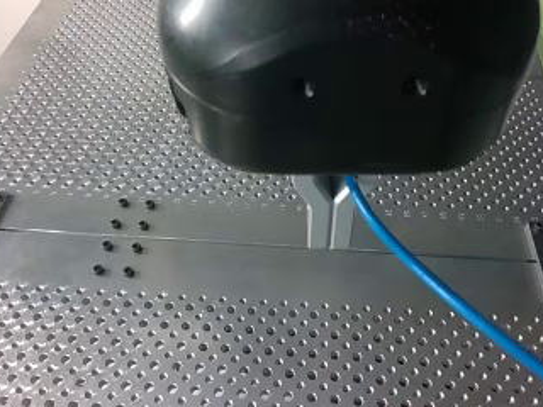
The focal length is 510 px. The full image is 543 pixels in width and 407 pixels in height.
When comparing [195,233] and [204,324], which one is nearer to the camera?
[204,324]

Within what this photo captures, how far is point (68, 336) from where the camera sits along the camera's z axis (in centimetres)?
47.8

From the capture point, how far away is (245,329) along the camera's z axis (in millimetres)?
479

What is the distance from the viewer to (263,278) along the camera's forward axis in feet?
1.69

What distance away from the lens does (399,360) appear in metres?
0.46

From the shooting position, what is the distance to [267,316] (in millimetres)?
488

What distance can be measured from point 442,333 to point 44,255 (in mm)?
403

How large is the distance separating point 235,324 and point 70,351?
14.8cm

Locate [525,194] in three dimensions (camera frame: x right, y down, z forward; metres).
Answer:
(0.291, -0.011, 0.585)

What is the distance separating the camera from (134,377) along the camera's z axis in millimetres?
451

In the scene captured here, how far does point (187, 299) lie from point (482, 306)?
0.939 feet

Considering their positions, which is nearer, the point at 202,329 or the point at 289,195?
the point at 202,329

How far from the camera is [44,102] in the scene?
70.5cm

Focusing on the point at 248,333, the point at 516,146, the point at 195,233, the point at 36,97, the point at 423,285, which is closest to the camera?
the point at 248,333

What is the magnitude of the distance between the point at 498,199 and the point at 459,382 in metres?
0.23

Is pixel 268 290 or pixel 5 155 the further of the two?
pixel 5 155

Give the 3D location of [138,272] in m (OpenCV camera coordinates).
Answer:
(-0.134, 0.069, 0.524)

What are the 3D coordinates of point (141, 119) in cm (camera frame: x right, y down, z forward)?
(-16.8, -10.9, 68.0)

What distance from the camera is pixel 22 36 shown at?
31.97 inches

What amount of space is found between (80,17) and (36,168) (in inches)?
13.42

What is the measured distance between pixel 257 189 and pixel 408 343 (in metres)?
0.24

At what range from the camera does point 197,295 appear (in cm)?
50.4

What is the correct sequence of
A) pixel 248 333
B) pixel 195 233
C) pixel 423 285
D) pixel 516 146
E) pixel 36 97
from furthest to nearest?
pixel 36 97
pixel 516 146
pixel 195 233
pixel 423 285
pixel 248 333
